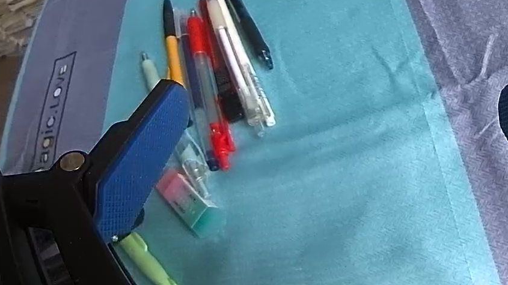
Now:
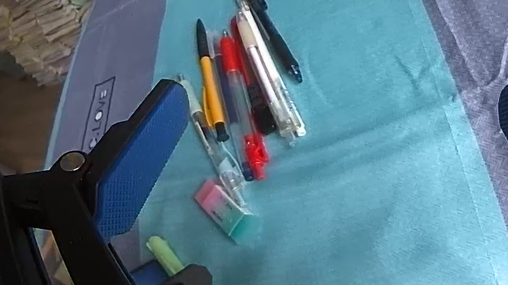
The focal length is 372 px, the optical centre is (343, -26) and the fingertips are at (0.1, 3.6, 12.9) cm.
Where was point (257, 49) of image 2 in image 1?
[227, 31]
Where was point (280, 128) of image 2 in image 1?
[248, 116]
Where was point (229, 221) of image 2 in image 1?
[191, 212]
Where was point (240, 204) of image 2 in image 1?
[203, 195]
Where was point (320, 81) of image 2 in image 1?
[291, 70]
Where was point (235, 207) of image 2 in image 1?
[199, 198]
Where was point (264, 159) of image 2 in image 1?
[230, 148]
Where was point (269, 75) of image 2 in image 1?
[238, 59]
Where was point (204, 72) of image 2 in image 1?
[169, 52]
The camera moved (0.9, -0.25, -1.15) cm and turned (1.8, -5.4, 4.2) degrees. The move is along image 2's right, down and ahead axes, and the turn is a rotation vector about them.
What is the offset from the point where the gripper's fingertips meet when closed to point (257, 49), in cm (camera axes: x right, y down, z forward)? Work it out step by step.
In image 1: (227, 31)
Lens distortion: too large to triangulate
Depth by eye ≈ 26.9 cm
Right of the camera ≈ -6.5 cm
Down from the camera ≈ 5.6 cm
From the fingertips = (right, down, depth) - fingertips = (-6.5, 5.6, 26.9) - (0.1, 3.6, 12.9) = (-6.6, 2.0, 14.0) cm
Between the fingers? no
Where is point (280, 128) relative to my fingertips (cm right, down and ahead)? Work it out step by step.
In image 1: (248, 116)
Lens distortion: too large to triangulate
Depth by eye ≈ 21.8 cm
Right of the camera ≈ -4.0 cm
Down from the camera ≈ 9.7 cm
From the fingertips = (right, down, depth) - fingertips = (-4.0, 9.7, 21.8) - (0.1, 3.6, 12.9) = (-4.1, 6.1, 8.9) cm
Between the fingers? no
